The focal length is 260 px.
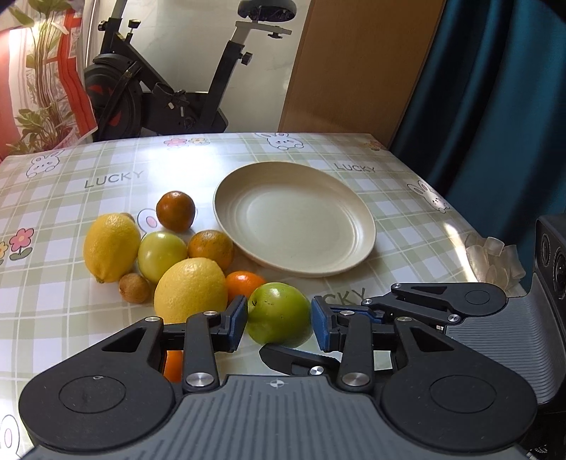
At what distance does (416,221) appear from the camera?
0.384 m

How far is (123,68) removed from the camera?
2.582 feet

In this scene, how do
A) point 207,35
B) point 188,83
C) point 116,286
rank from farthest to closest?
point 188,83
point 207,35
point 116,286

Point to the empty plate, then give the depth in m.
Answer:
[361,247], 0.291 m

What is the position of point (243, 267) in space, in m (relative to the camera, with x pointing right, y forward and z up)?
(-0.033, 0.259, -0.028)

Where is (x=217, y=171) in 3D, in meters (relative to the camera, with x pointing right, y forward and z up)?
(-0.086, 0.371, 0.099)

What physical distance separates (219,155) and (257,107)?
3.267ft

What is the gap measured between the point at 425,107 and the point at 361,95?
17.1 centimetres

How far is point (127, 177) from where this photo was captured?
12.81 inches

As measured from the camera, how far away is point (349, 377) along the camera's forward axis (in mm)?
60

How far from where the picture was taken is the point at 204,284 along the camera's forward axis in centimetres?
18.5

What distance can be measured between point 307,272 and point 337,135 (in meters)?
0.446

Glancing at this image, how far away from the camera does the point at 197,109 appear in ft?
3.169

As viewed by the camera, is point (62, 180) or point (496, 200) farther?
point (496, 200)

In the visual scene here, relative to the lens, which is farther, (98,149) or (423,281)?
(98,149)

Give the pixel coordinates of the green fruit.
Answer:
(279, 314)

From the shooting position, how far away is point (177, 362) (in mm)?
151

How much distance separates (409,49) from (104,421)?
75.0cm

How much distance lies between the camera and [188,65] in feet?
3.489
